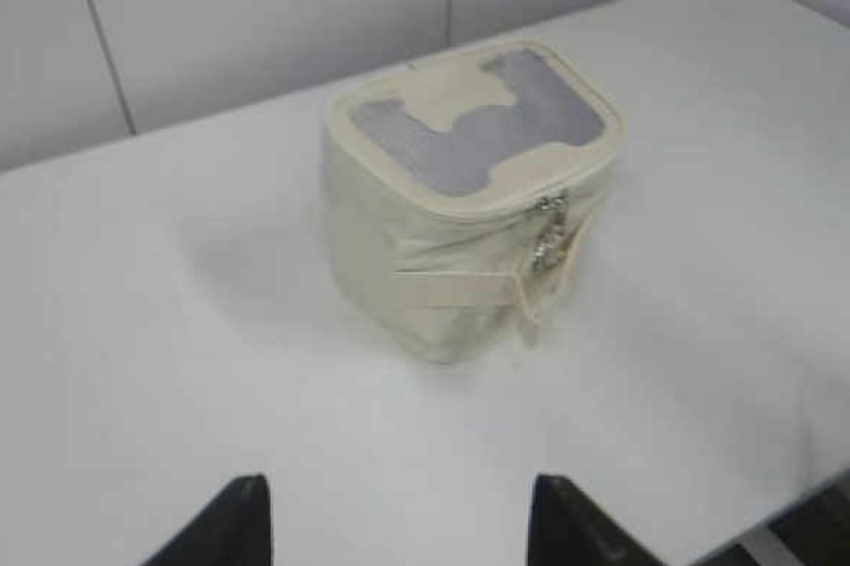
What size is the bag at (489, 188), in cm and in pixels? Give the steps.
Physical span ~ 19.0 cm
Edge pixels: (331, 258), (620, 131)
Span in the image = sqrt((620 - 331)**2 + (258 - 131)**2) = 316 px
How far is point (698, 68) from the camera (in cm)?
69.1
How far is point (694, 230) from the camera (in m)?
0.544
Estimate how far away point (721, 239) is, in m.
0.539
